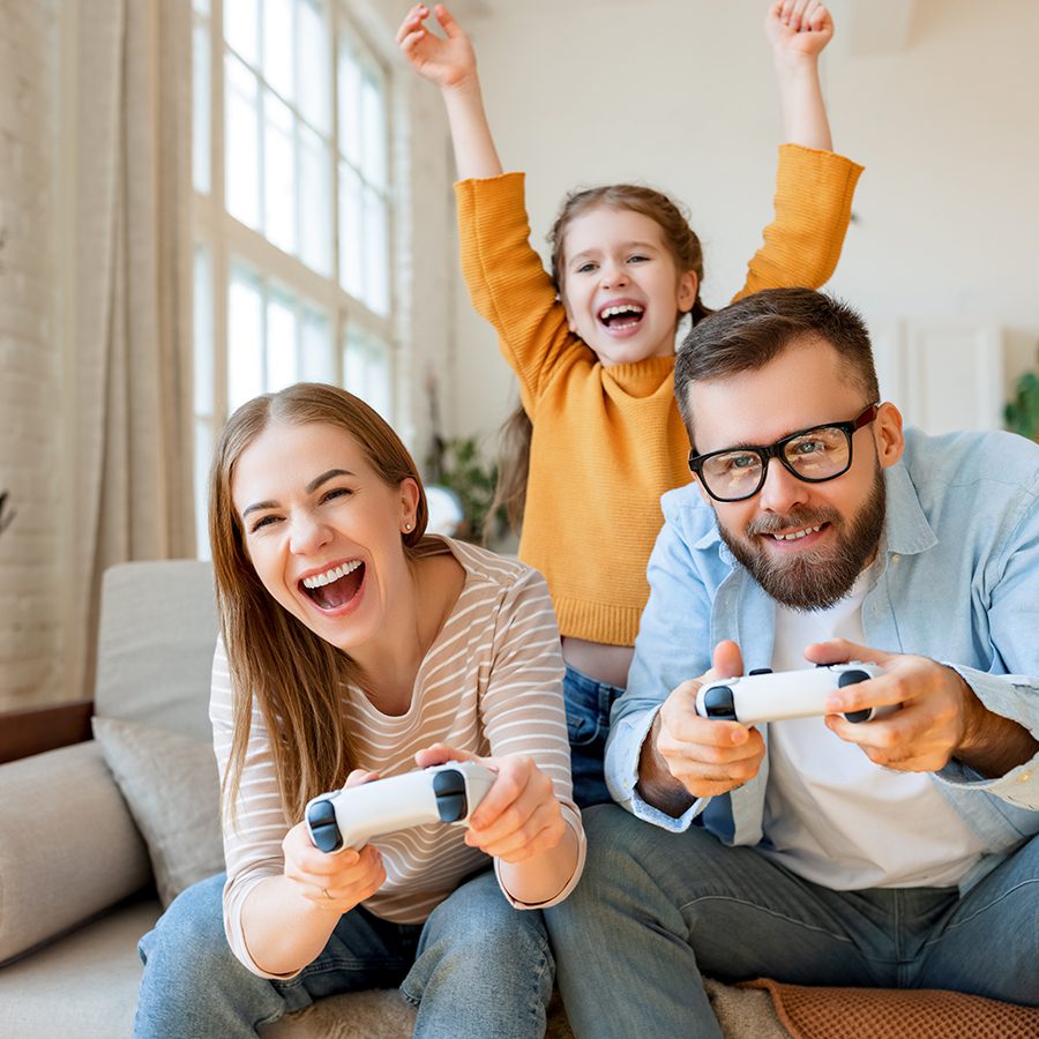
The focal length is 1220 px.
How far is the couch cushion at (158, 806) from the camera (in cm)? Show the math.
Endpoints: (98, 716), (173, 900)
Actual span ~ 30.7 cm
Apparent span = sqrt((173 - 98)**2 + (900 - 716)**2) = 199 px
Distance = focal length * actual span / apparent span = 1220 * 30.7 / 199 = 188.2 cm
